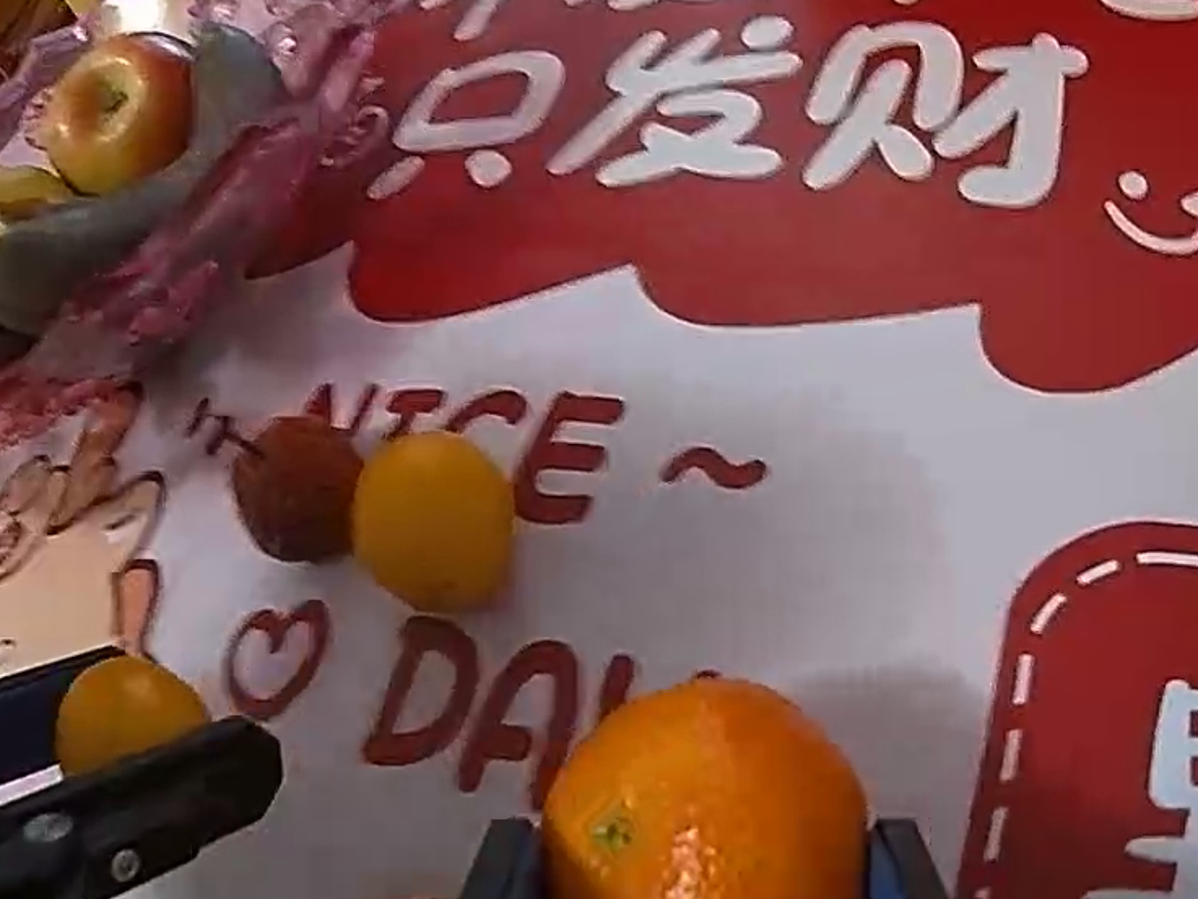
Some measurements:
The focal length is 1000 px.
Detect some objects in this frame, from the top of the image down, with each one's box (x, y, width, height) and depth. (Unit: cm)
- red apple: [37, 34, 158, 161], 26.7 cm
- brown lychee: [231, 415, 131, 147], 19.5 cm

